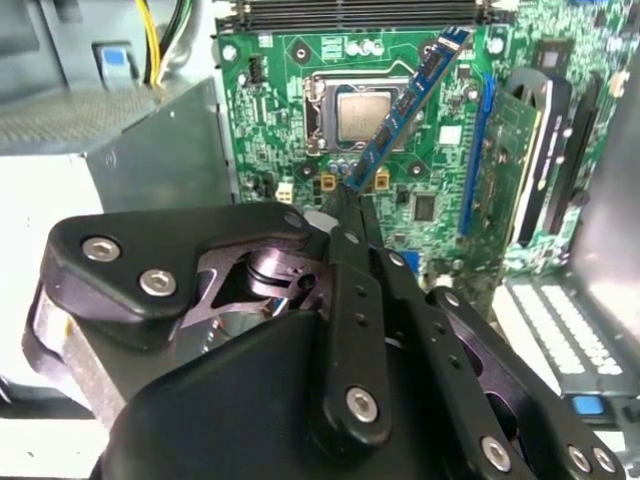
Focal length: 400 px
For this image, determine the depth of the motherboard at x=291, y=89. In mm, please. About 247 mm.
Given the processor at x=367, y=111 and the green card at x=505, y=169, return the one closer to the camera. That would be the green card.
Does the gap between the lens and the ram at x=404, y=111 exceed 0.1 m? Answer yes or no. yes
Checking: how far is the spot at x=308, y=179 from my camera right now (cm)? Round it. Close to 28 cm.
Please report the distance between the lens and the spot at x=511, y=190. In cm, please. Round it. Roughly 21 cm.
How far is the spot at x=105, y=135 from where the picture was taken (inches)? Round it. The depth is 6 in.
